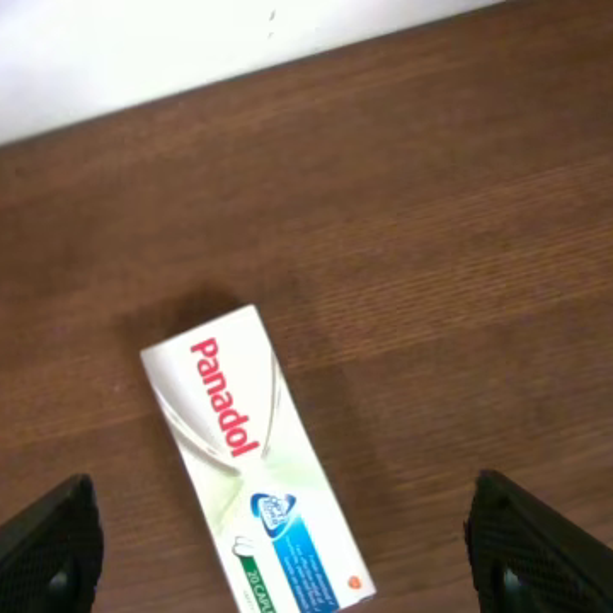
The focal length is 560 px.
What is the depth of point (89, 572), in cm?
9.1
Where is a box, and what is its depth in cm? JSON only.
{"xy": [274, 518], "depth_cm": 21.3}
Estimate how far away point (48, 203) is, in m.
0.280
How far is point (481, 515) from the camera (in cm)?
9.0
